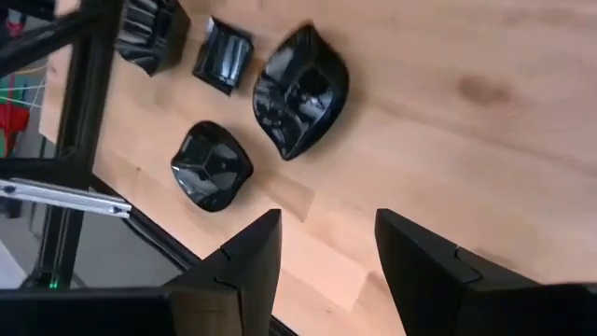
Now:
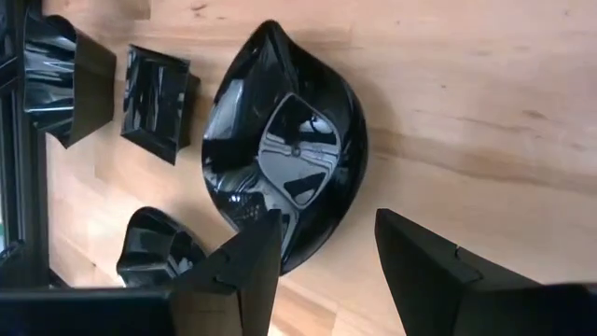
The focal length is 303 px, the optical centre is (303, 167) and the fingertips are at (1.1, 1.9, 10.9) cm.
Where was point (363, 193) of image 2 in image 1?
[340, 121]
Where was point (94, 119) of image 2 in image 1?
[170, 60]
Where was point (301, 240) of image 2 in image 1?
[303, 145]
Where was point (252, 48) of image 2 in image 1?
[295, 38]
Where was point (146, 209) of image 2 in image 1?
[206, 122]
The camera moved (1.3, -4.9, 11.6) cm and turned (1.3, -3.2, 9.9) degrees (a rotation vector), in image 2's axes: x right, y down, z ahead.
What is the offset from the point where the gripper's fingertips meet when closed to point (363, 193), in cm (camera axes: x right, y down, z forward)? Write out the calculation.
Same point in image 1: (340, 121)
Lens distortion: small
With the camera's turn undone = (340, 121) rotated by (-1.3, 3.2, -9.9) degrees = (349, 120)
Disparity in y = 120 - 193 = -73 px
Pixels from centre = 120 - 167 = -47 px
Depth = (focal length * move down - pixels from centre * move ahead) / disparity = (303 * (-4.9) - (-47) * 11.6) / (-73) = (-1484.7 - (-545.2)) / (-73) = -939.5 / (-73) = 12.9 cm
Right of the camera = (x - centre x) * depth / focal length = (363 - 303) * 12.9 / 303 = 2.6 cm
Down from the camera = (y - centre y) * depth / focal length = (193 - 167) * 12.9 / 303 = 1.1 cm
From the fingertips = (right, down, depth) - fingertips = (2.6, 1.1, 12.9) - (1.1, 1.9, 10.9) = (1.5, -0.8, 2.0) cm
If I closed now, would that point be between the fingertips? no
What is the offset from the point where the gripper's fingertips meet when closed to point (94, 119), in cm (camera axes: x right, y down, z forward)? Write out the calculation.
Same point in image 1: (170, 60)
Lens distortion: small
With the camera's turn undone = (170, 60) rotated by (-1.3, 3.2, -9.9) degrees = (175, 92)
Disparity in x = 175 - 94 = 81 px
Pixels from centre = 175 - 303 = -128 px
Depth = (focal length * move right - pixels from centre * move ahead) / disparity = (303 * 1.3 - (-128) * 11.6) / 81 = (393.9 - (-1484.8)) / 81 = 1878.7 / 81 = 23.2 cm
Right of the camera ~ -16.3 cm
Down from the camera ~ -3.8 cm
From the fingertips = (right, down, depth) - fingertips = (-16.3, -3.8, 23.2) - (1.1, 1.9, 10.9) = (-17.4, -5.7, 12.3) cm
If I closed now, would that point be between the fingertips? no
